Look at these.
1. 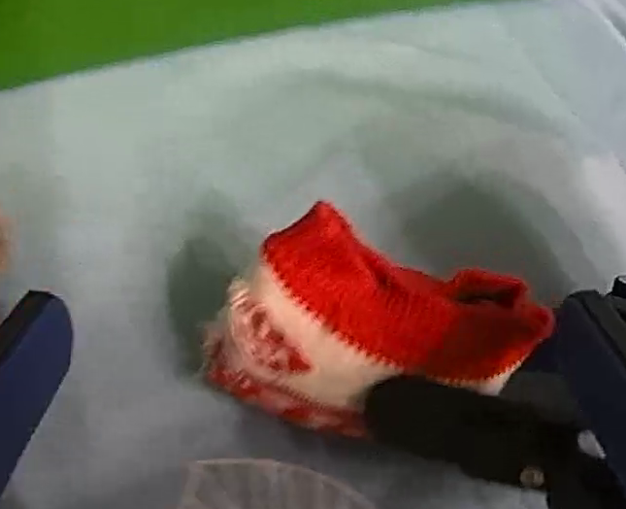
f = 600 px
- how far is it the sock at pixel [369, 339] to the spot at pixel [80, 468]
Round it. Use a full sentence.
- Between the sock at pixel [369, 339] and the spot at pixel [80, 468], the distance is 8 cm.
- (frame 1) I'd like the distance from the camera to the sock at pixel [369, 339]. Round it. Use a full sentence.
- The distance between the camera and the sock at pixel [369, 339] comes out to 12 cm.
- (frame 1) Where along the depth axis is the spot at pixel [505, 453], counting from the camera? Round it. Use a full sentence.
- The distance between the lens and the spot at pixel [505, 453] is 11 cm.
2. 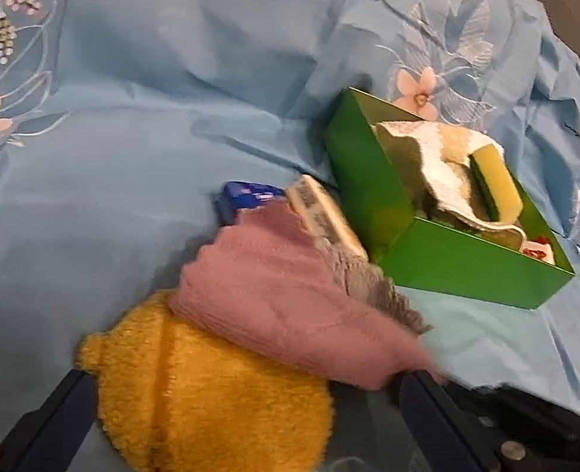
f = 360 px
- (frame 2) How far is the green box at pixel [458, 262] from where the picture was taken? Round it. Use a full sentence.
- The distance between the lens and the green box at pixel [458, 262] is 27 cm.
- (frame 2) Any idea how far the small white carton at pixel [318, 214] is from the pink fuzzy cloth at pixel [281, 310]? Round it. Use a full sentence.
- A string stretched from the small white carton at pixel [318, 214] to the pink fuzzy cloth at pixel [281, 310] would measure 10 cm.
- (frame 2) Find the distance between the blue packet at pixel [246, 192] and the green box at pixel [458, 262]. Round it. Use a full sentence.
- The green box at pixel [458, 262] lies at a distance from the blue packet at pixel [246, 192] of about 17 cm.
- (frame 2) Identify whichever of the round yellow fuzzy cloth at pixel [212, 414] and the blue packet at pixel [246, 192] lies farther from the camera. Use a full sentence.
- Given the round yellow fuzzy cloth at pixel [212, 414] and the blue packet at pixel [246, 192], the farther one from the lens is the blue packet.
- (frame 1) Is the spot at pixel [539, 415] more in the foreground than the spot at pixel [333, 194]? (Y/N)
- Y
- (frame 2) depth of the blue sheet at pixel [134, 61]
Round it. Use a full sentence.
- The distance between the camera and the blue sheet at pixel [134, 61] comes out to 31 cm.
